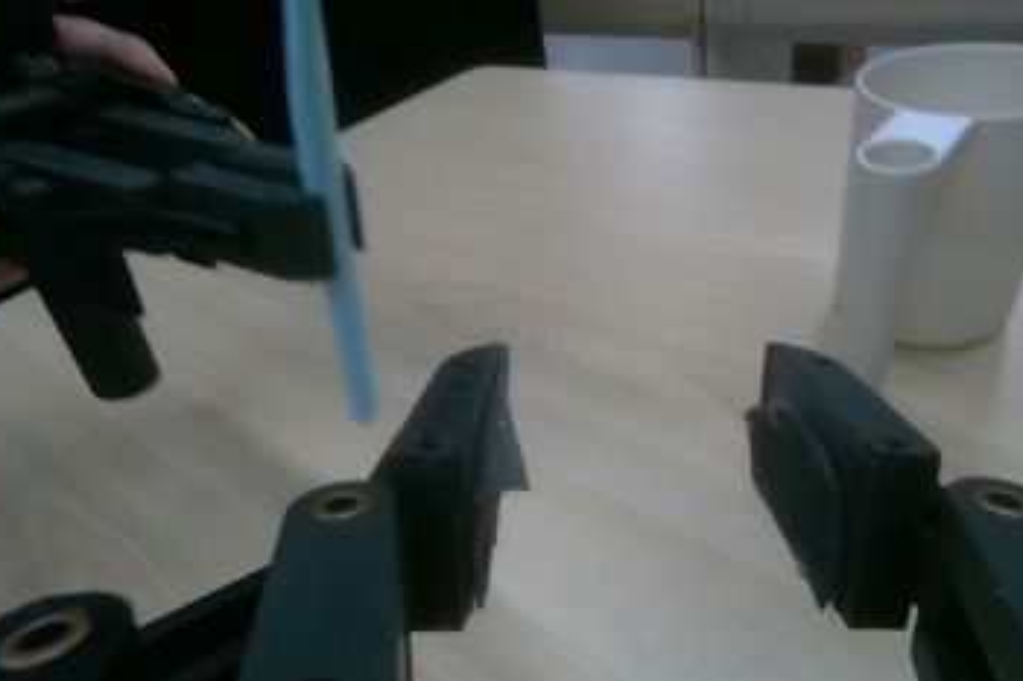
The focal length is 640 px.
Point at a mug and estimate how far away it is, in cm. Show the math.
Position in the image: (963, 83)
Endpoints: (952, 345), (984, 46)
Span in the image = √((984 - 952)² + (345 - 46)²) = 301 px
True span ≈ 11.4 cm
Distance = focal length · true span / span in the image = 640 · 11.4 / 301 = 24.2 cm
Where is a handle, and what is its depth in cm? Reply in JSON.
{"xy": [904, 153], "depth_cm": 18.6}
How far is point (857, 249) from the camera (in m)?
0.20
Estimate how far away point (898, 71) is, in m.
0.24
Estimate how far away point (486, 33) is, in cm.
138.8
